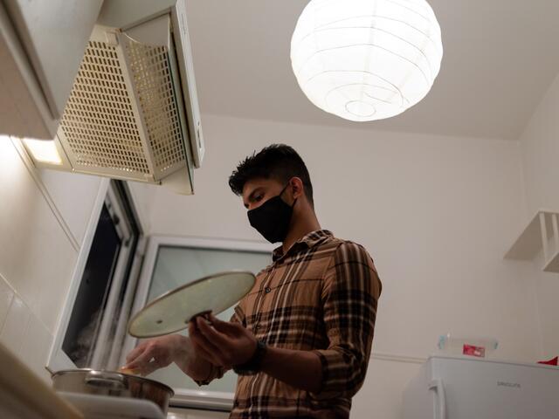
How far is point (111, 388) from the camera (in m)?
1.269
